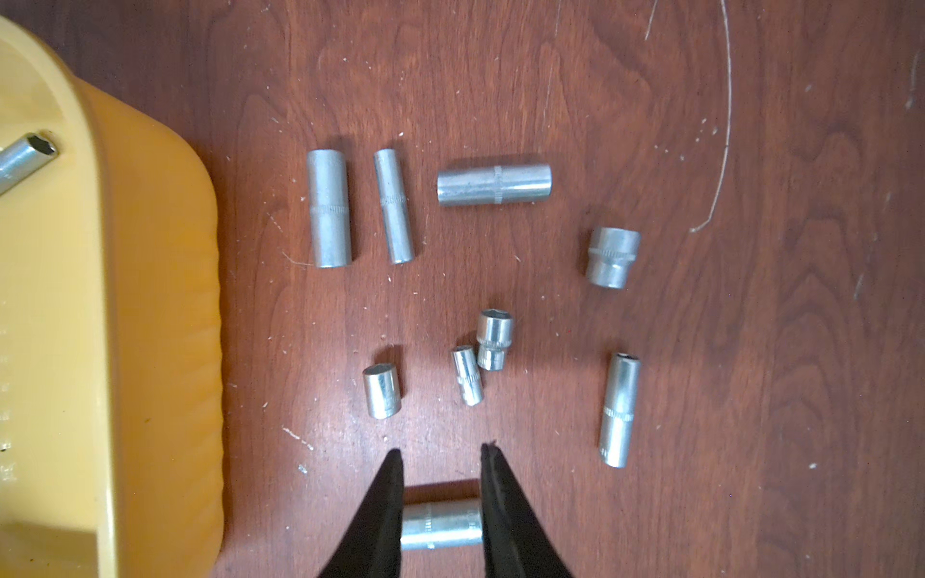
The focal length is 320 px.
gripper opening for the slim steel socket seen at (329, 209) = 1.6 cm.
